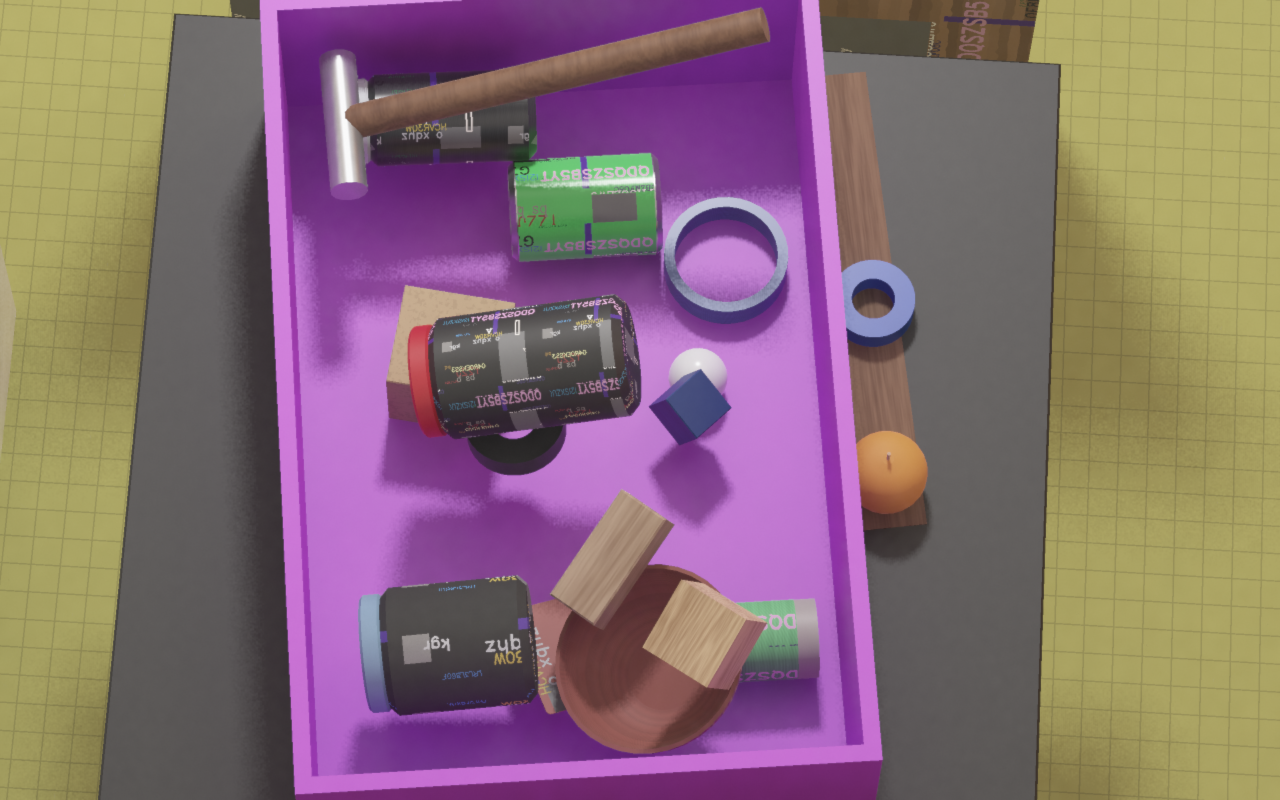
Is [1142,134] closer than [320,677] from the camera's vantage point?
No

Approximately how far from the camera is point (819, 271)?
4.007 metres

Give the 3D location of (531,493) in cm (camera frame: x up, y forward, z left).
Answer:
(-6.8, 407.0, 7.9)

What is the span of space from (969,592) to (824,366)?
0.198 metres

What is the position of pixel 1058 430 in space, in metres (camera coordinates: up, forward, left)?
(-0.026, 4.782, -0.356)

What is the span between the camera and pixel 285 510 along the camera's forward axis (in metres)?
3.885

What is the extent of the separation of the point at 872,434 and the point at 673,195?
252 millimetres

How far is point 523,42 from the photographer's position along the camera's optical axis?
4102mm

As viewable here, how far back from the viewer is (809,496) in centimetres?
407.2

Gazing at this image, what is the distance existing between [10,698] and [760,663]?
935 mm

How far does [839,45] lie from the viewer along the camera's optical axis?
481.7cm

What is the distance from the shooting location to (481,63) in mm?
4131

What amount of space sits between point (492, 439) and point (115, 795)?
36.8 centimetres

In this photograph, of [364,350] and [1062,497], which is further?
[1062,497]

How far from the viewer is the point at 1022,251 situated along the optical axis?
4.148 metres

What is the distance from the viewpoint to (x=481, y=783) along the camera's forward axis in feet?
12.514
